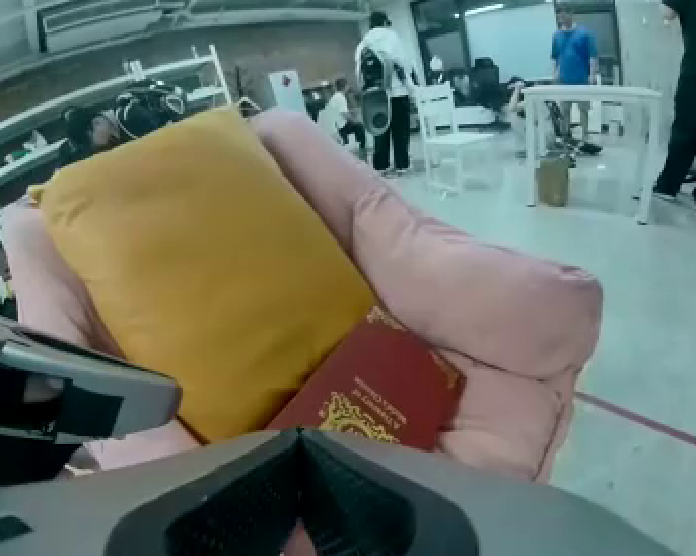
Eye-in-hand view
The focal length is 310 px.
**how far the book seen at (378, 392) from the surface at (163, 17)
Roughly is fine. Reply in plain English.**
I get 439 cm.

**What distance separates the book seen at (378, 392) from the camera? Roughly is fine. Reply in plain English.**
Looks like 36 cm.

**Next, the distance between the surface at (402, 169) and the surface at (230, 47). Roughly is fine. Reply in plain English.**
288 cm or so.

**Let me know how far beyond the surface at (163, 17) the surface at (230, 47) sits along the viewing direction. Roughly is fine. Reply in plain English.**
Around 85 cm deeper.

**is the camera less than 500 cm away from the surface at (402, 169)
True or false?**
true

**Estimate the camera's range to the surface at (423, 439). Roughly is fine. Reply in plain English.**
It's 34 cm away.

